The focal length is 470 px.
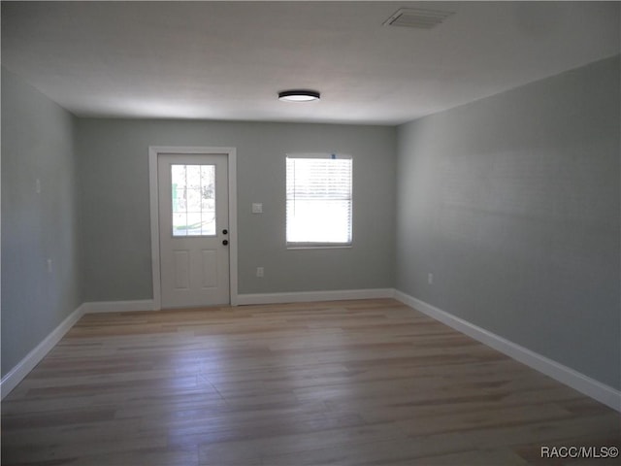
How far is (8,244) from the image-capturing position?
337 centimetres

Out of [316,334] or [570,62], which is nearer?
[570,62]

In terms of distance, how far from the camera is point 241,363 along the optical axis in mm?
3918

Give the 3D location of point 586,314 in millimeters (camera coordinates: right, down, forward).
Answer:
(1966, 577, 3334)

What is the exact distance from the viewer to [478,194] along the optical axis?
4.53 meters

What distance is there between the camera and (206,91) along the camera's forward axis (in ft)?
13.3

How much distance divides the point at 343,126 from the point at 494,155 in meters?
2.32

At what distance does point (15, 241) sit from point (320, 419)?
2.59m

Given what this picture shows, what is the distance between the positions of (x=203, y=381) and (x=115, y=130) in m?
3.41

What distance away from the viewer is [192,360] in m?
4.00

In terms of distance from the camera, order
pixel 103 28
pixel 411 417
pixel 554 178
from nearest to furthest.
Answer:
pixel 103 28
pixel 411 417
pixel 554 178

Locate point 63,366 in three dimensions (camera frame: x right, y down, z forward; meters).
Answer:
(-2.04, 1.10, 3.87)

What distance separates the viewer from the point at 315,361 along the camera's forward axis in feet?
13.0

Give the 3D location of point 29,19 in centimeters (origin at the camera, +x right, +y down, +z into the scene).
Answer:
(-144, -109, 239)

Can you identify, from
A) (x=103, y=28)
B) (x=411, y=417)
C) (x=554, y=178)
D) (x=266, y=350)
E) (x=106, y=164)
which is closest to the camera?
(x=103, y=28)

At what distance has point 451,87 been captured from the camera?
3.98 meters

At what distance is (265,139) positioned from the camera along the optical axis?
593 cm

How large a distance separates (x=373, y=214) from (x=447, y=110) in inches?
70.6

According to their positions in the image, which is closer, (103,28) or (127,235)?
(103,28)

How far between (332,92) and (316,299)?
295 cm

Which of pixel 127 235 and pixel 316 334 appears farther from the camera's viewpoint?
pixel 127 235

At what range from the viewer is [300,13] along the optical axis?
231cm

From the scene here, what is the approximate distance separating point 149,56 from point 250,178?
295 centimetres
